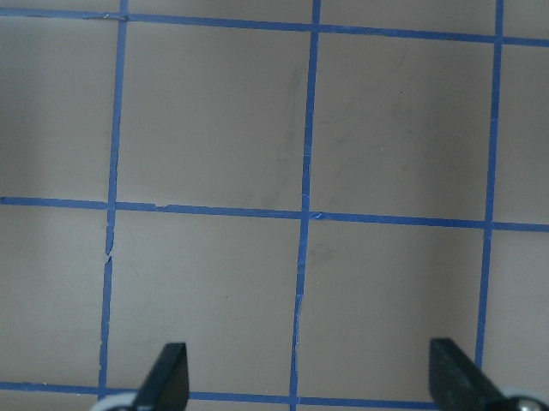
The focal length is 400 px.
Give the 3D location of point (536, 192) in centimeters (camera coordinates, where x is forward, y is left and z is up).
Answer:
(51.0, -33.6, 1.9)

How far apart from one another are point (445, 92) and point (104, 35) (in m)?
0.437

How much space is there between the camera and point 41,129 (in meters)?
0.499

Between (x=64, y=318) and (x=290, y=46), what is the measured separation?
17.59 inches

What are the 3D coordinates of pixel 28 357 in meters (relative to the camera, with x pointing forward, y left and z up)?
(0.502, 0.313, -0.192)

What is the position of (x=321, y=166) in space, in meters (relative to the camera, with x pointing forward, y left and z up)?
(0.506, -0.058, 0.051)

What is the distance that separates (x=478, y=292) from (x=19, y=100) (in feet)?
2.073

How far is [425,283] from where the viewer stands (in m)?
0.510

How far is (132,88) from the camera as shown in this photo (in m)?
0.500

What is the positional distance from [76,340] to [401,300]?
1.367 feet

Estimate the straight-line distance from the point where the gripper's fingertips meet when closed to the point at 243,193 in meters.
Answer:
0.356

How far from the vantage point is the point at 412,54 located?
1.657ft

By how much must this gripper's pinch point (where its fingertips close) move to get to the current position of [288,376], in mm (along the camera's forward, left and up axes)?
(349, -4, -159)

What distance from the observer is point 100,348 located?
0.504 metres

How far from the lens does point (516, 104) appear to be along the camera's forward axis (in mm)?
508

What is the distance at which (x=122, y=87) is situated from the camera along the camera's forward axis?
19.68 inches

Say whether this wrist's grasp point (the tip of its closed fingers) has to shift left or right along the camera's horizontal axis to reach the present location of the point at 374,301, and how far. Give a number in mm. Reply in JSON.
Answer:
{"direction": "right", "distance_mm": 114}

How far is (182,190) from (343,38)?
28.1cm

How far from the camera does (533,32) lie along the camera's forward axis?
1.664ft

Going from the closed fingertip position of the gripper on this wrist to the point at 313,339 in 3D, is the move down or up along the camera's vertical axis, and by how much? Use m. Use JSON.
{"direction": "down", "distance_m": 0.112}

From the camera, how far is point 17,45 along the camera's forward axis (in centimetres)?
49.7

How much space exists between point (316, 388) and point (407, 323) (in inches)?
5.65
